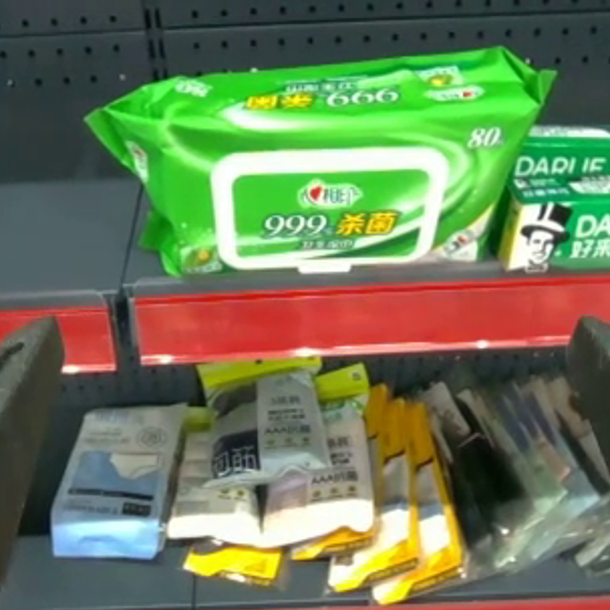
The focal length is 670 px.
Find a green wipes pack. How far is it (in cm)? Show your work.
Pixel: (325, 168)
Opposite edges: (145, 184), (518, 151)
Apparent span = √((518 − 145)² + (184 − 151)²) = 374 px
Physical span ≈ 18.4 cm
Depth = focal length × physical span / apparent span = 670 × 18.4 / 374 = 33.0 cm
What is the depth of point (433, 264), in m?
0.37
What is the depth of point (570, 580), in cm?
63.0
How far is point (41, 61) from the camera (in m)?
0.57
